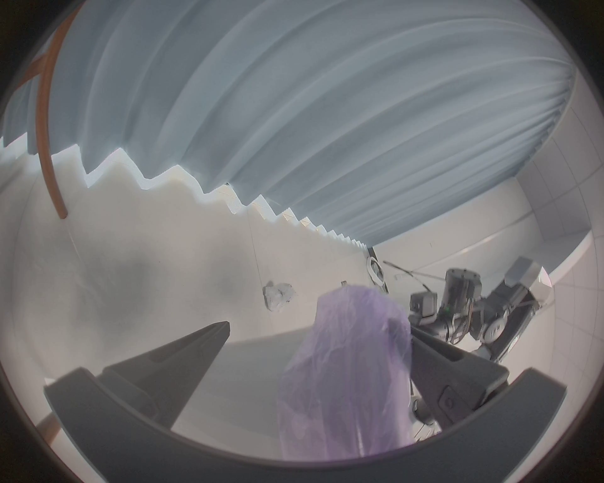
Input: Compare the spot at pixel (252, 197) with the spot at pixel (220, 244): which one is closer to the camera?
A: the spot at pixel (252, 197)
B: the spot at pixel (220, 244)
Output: B
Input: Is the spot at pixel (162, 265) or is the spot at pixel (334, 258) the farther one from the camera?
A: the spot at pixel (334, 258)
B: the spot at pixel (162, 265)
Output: A
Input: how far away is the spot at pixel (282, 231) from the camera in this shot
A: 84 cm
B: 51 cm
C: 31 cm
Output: A
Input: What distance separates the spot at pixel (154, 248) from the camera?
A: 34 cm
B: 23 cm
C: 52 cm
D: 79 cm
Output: A
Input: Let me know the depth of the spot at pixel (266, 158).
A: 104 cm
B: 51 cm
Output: B
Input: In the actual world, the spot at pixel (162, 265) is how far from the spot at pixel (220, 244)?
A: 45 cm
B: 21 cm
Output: B
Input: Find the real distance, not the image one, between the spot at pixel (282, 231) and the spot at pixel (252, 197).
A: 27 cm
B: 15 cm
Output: A
